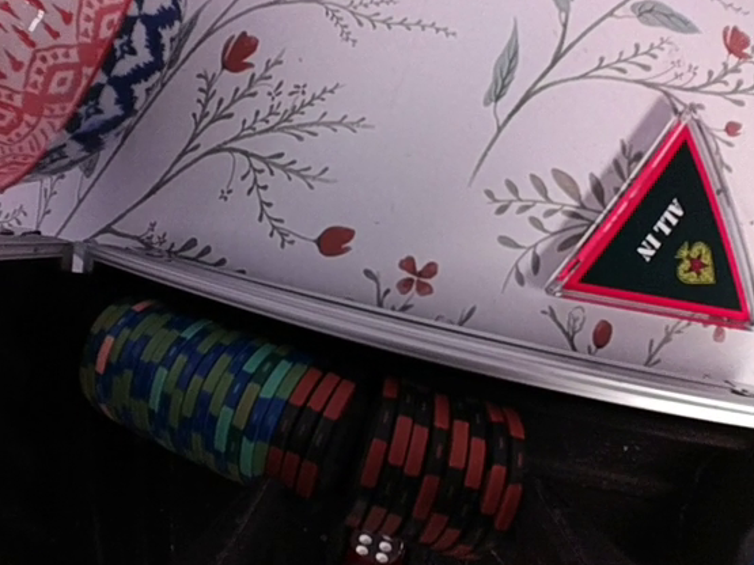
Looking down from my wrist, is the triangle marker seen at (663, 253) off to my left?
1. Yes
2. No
2

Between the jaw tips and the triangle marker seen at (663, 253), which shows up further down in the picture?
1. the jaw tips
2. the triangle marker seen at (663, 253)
1

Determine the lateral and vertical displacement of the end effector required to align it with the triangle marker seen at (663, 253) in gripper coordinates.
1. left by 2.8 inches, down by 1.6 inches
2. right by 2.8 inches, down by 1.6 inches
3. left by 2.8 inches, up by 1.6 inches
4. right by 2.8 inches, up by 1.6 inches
4

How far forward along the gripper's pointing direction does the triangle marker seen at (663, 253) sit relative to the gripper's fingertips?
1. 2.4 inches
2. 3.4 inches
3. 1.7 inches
3

